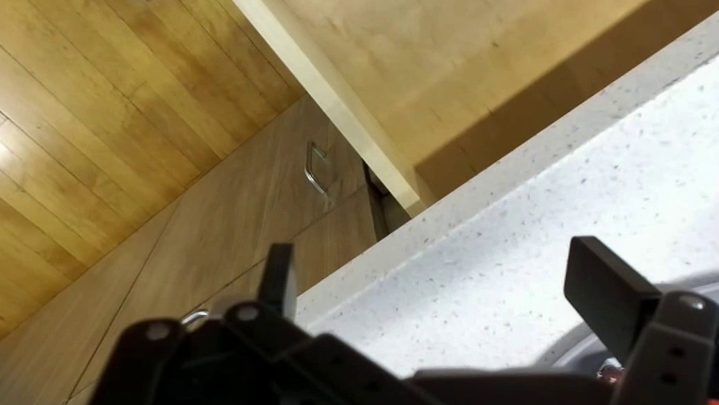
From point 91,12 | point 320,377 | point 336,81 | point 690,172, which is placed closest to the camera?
point 320,377

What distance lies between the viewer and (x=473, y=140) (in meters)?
0.41

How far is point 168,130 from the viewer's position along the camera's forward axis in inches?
43.71

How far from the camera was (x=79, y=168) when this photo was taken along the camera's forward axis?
1.13m

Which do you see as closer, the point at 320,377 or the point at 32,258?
the point at 320,377

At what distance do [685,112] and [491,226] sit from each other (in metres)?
0.10

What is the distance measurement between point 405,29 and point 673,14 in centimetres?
19.0

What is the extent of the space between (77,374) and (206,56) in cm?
67.2

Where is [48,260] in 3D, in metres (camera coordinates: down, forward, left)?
(0.144, 1.230, 0.773)

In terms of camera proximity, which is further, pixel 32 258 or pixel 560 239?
pixel 32 258

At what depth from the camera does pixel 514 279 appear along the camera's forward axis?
286 mm

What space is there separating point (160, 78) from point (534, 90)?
0.88m

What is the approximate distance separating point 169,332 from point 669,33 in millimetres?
411

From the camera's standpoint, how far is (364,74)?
0.39m

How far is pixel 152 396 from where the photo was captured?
0.09 m

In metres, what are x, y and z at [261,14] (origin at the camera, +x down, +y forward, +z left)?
(-0.105, 0.286, 0.055)

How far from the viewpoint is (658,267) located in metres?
0.29

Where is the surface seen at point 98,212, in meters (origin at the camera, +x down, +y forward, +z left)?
(0.024, 1.182, 0.620)

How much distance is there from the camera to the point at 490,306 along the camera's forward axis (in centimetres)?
29.4

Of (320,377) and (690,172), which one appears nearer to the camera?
(320,377)

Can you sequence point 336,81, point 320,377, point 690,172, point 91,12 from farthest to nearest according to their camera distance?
1. point 91,12
2. point 336,81
3. point 690,172
4. point 320,377

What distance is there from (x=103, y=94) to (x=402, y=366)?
100.4 cm

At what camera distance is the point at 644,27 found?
0.38 m
